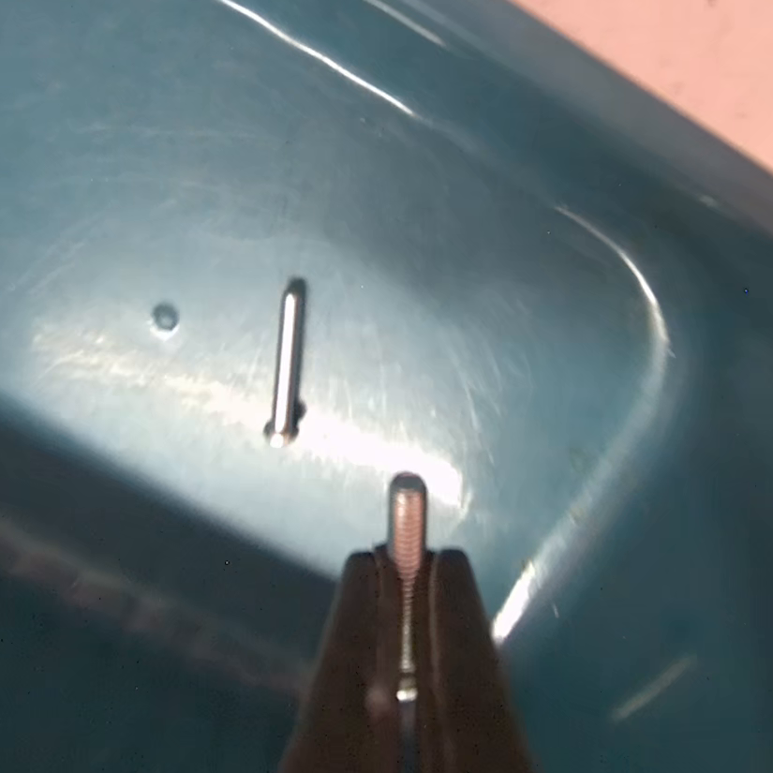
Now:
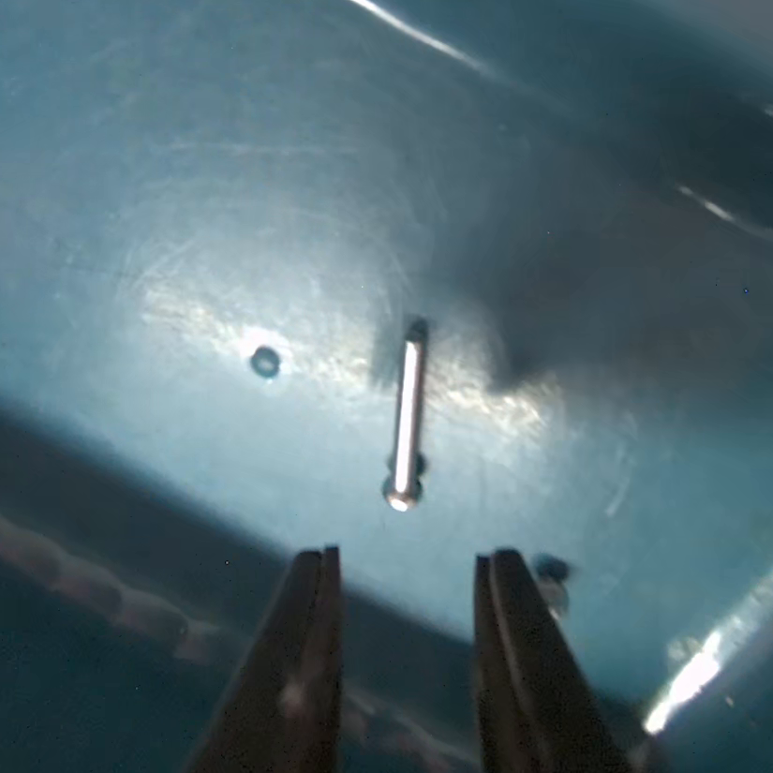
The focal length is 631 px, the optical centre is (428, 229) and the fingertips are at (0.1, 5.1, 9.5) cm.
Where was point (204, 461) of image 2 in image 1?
[105, 411]
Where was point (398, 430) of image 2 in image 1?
[278, 379]
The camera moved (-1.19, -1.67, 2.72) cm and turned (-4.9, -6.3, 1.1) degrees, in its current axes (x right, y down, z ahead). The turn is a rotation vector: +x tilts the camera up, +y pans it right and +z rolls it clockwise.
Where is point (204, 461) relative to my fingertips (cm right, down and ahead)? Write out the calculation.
Match in image 1: (105, 411)
Lens distortion: small
With the camera's turn undone = (105, 411) rotated by (4.9, 6.3, -1.1) degrees = (196, 352)
Disparity in y = 352 - 461 = -109 px
Pixels from centre = 352 - 229 = 123 px
Depth = (focal length * move down - pixels from centre * move ahead) / disparity = (631 * (-1.67) - 123 * 2.72) / (-109) = (-1053.77 - 334.56) / (-109) = -1388.33 / (-109) = 12.7 cm
Right of the camera: about -4.5 cm
Down from the camera: about 4.3 cm
Offset = (right, down, depth) - fingertips = (-4.5, 4.3, 12.7) - (0.1, 5.1, 9.5) = (-4.6, -0.8, 3.2) cm
Between the fingers? no
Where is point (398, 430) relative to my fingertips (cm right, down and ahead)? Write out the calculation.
Match in image 1: (278, 379)
Lens distortion: small
With the camera's turn undone = (278, 379) rotated by (4.9, 6.3, -1.1) degrees = (354, 323)
Disparity in y = 323 - 430 = -107 px
Pixels from centre = 323 - 229 = 94 px
Depth = (focal length * move down - pixels from centre * move ahead) / disparity = (631 * (-1.67) - 94 * 2.72) / (-107) = (-1053.77 - 255.68) / (-107) = -1309.45 / (-107) = 12.2 cm
Right of the camera: about -0.6 cm
Down from the camera: about 3.6 cm
Offset = (right, down, depth) - fingertips = (-0.6, 3.6, 12.2) - (0.1, 5.1, 9.5) = (-0.7, -1.5, 2.7) cm
Between the fingers? no
